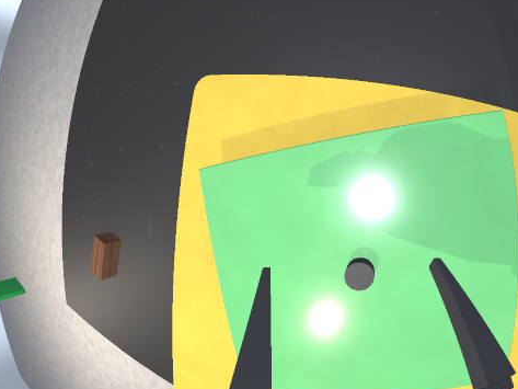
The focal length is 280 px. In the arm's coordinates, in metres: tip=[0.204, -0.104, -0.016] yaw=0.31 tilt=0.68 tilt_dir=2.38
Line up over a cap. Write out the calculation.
Cap: at (359, 274)
Going straight down, the gripper lands at: (362, 247)
Offset right in the image ~ 0.000 m
Offset up in the image ~ -0.015 m
Image right, in the arm's axes = (cos(yaw), sin(yaw)) = (cos(0.31), sin(0.31)) = (0.952, 0.305)
Image up, in the arm's axes = (-sin(yaw), cos(yaw)) = (-0.305, 0.952)
Move = offset right * image right + offset up * image up = 0.000 * (0.952, 0.305) + (-0.015) * (-0.305, 0.952) = (0.005, -0.014) m
Target = tip + move = (0.204, -0.104) + (0.005, -0.014) = (0.209, -0.118) m
Length of the move = sqrt(0.005**2 + (-0.014)**2) = 0.015 m
Lined up already (within 0.02 m)? 0.015 < 0.02, so yes
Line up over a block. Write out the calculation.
Block: at (105, 255)
Going straight down, the gripper lands at: (362, 247)
Offset right in the image ~ -0.278 m
Offset up in the image ~ -0.045 m
Image right, in the arm's axes = (cos(yaw), sin(yaw)) = (cos(0.31), sin(0.31)) = (0.952, 0.305)
Image up, in the arm's axes = (-sin(yaw), cos(yaw)) = (-0.305, 0.952)
Move = offset right * image right + offset up * image up = -0.278 * (0.952, 0.305) + (-0.045) * (-0.305, 0.952) = (-0.251, -0.128) m
Target = tip + move = (0.204, -0.104) + (-0.251, -0.128) = (-0.047, -0.232) m
Length of the move = sqrt((-0.251)**2 + (-0.128)**2) = 0.282 m
Lined up already (within 0.02 m)? 0.282 >= 0.02, so no
